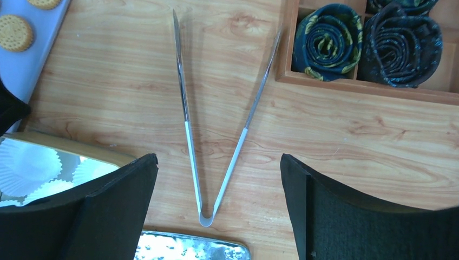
**If the gripper wants to line up with the cookie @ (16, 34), which way should it move laterally?**
left

**In this wrist-camera shot, is the tray @ (445, 83) to the right or the left of the cookie?**
right

**Will the fingertips go beyond the cookie if the gripper is pushed forward 10 cm? (yes/no)**
no

**If the cookie is your reference, is the tray @ (445, 83) up or down in this image?**
down

